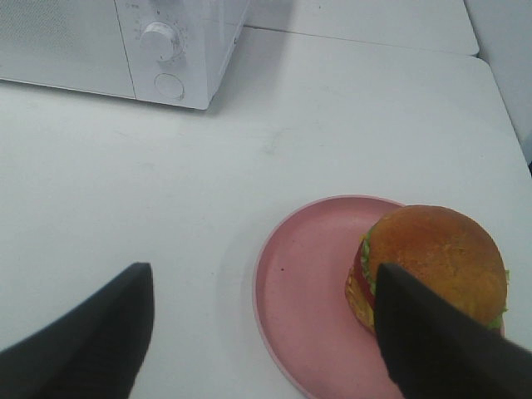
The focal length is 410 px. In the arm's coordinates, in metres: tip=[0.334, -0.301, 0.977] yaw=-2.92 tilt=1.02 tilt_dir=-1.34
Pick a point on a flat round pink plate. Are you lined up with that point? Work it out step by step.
Flat round pink plate: pixel (312, 307)
Going straight down, the gripper lands: below the picture
Offset right in the picture: about 0.046 m
Offset up in the picture: about 0.090 m
Picture right, in the arm's axes = (cos(yaw), sin(yaw)) = (cos(-2.92), sin(-2.92)) = (-0.976, -0.220)
Picture up, in the arm's axes = (-sin(yaw), cos(yaw)) = (0.220, -0.976)
Move = offset right * picture right + offset up * picture up = 0.046 * (-0.976, -0.220) + 0.090 * (0.220, -0.976) = (-0.025, -0.098) m
Goal = tip + move = (0.334, -0.301) + (-0.025, -0.098) = (0.309, -0.399) m
Length of the move = sqrt((-0.025)^2 + (-0.098)^2) = 0.101 m
Lined up (within 0.02 m)? 0.101 >= 0.02, so no
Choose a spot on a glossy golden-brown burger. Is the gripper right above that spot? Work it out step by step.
Glossy golden-brown burger: pixel (432, 262)
Going straight down, the gripper lands: below the picture
Offset right in the picture: about 0.124 m
Offset up in the picture: about 0.091 m
Picture right, in the arm's axes = (cos(yaw), sin(yaw)) = (cos(-2.92), sin(-2.92)) = (-0.976, -0.220)
Picture up, in the arm's axes = (-sin(yaw), cos(yaw)) = (0.220, -0.976)
Move = offset right * picture right + offset up * picture up = 0.124 * (-0.976, -0.220) + 0.091 * (0.220, -0.976) = (-0.101, -0.116) m
Goal = tip + move = (0.334, -0.301) + (-0.101, -0.116) = (0.233, -0.417) m
Length of the move = sqrt((-0.101)^2 + (-0.116)^2) = 0.154 m
Lined up (within 0.02 m)? 0.154 >= 0.02, so no
